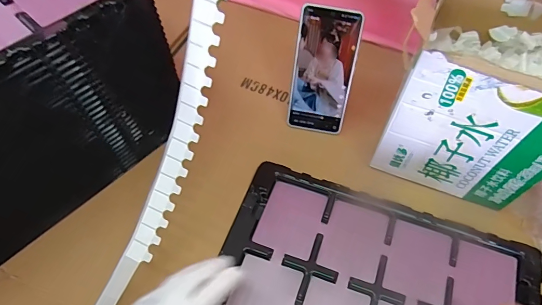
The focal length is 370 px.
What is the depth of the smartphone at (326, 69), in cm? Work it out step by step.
Edges: (335, 7), (314, 131)
Physical size across the line of sight ≈ 16.6 cm
Apparent size = √((335 - 314)² + (131 - 7)²) = 126 px
Depth = focal length × physical size / apparent size = 370 × 16.6 / 126 = 48.7 cm
